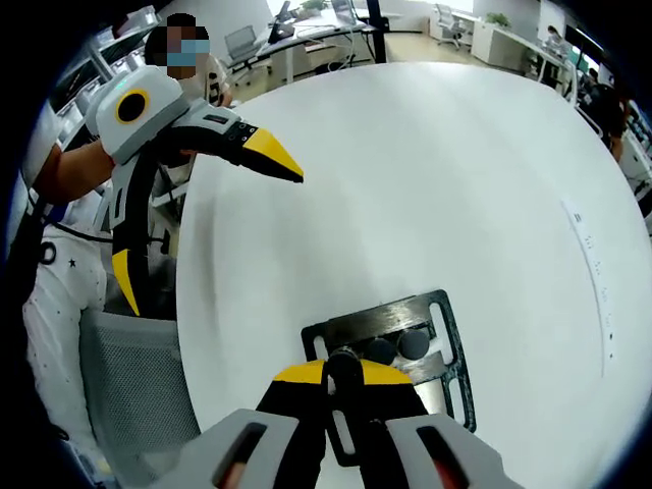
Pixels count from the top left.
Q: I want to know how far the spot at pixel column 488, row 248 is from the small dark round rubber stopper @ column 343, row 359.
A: 18.7 cm
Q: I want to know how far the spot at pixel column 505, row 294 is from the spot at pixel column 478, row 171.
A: 15.7 cm
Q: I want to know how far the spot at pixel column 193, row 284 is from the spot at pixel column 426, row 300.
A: 27.3 cm
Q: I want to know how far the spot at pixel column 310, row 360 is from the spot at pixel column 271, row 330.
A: 5.1 cm
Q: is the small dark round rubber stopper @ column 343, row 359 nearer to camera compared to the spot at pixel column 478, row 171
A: yes
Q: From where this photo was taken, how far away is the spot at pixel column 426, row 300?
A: 14.6 cm
